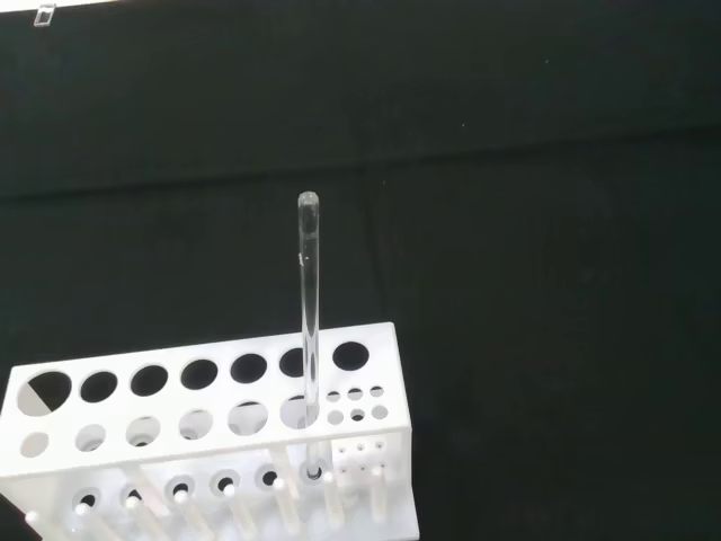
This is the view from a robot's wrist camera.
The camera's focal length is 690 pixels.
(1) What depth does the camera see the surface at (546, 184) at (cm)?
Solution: 62.3 centimeters
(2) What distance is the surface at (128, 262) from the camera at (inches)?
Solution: 22.8 inches
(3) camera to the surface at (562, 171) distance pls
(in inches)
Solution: 24.9 inches
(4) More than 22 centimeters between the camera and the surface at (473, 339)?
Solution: yes
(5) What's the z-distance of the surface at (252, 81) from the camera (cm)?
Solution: 74.1 centimeters
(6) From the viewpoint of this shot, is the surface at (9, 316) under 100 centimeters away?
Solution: yes
